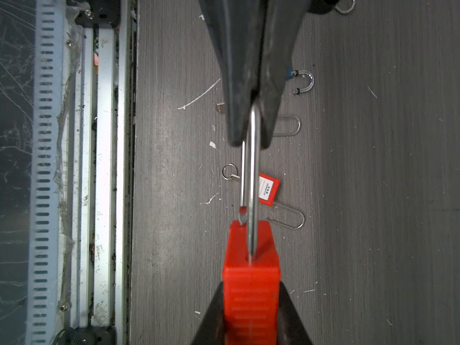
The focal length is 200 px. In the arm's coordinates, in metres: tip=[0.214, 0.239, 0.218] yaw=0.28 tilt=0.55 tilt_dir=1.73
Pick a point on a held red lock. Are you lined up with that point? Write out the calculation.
Held red lock: at (252, 275)
Spot straight below the gripper: (249, 290)
Offset right in the image ≈ 0.000 m
Offset up in the image ≈ 0.017 m
Image right, in the arm's axes = (cos(yaw), sin(yaw)) = (cos(0.28), sin(0.28)) = (0.961, 0.276)
Image up, in the arm's axes = (-sin(yaw), cos(yaw)) = (-0.276, 0.961)
Move = offset right × image right + offset up × image up = 0.000 × (0.961, 0.276) + 0.017 × (-0.276, 0.961) = (-0.005, 0.016) m
Target = tip + move = (0.214, 0.239) + (-0.005, 0.016) = (0.209, 0.255) m
Distance to move = √((-0.005)² + 0.016²) = 0.017 m
Lined up (within 0.02 m)? 0.017 < 0.02, so yes
